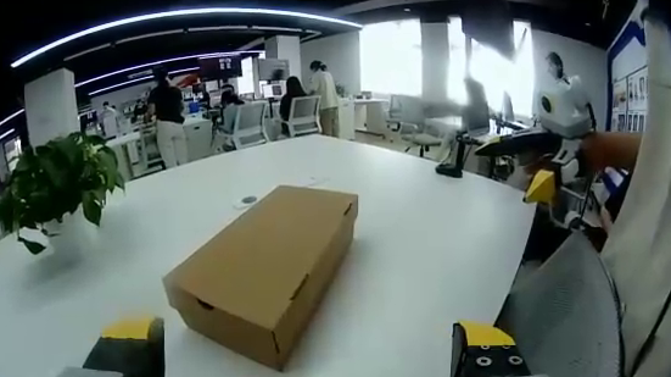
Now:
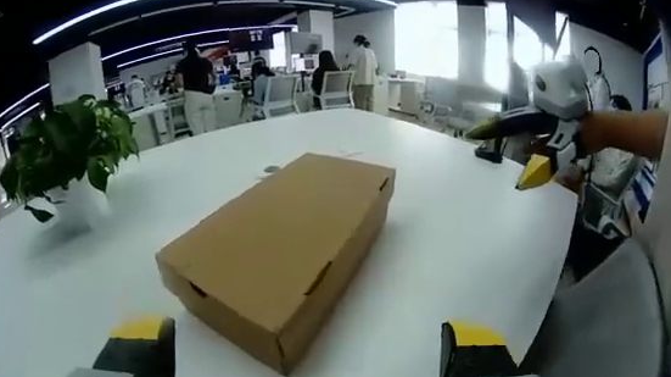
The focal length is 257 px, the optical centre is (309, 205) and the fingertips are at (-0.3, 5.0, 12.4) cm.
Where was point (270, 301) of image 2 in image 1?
[264, 306]
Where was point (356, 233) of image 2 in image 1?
[327, 250]
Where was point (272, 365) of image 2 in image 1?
[266, 363]
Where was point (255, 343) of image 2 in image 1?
[250, 345]
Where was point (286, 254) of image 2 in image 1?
[273, 271]
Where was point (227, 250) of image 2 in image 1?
[224, 272]
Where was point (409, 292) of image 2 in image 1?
[378, 296]
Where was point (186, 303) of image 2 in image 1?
[187, 319]
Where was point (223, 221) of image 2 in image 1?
[218, 249]
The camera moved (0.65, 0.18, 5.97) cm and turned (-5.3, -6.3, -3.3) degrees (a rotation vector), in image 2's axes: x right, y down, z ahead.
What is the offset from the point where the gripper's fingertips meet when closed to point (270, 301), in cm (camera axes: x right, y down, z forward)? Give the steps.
Same point in image 1: (264, 306)
Lens distortion: too large to triangulate
Depth ≈ 17.6 cm
Right of the camera ≈ -2.8 cm
Down from the camera ≈ 7.0 cm
From the fingertips = (right, down, depth) − fingertips = (-2.8, 7.0, 17.6) − (-0.3, 5.0, 12.4) = (-2.5, 2.0, 5.2) cm
Is that point where the fingertips would close? no
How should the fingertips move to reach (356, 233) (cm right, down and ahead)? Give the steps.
Same point in image 1: (327, 250)
Lens distortion: small
Corrected for the turn = (327, 250) rotated by (5.3, 6.3, 3.3) degrees = (353, 228)
Shift in y = 228 − 233 = -5 px, too small to triangulate
Depth ≈ 25.3 cm
Right of the camera = (x − centre x) × depth / focal length = (356 − 309) × 25.3 / 257 = 4.6 cm
Down from the camera = (y − centre y) × depth / focal length = (233 − 205) × 25.3 / 257 = 2.8 cm
From the fingertips = (right, down, depth) − fingertips = (4.6, 2.8, 25.3) − (-0.3, 5.0, 12.4) = (4.9, -2.2, 12.9) cm
Is that point where the fingertips would close? no
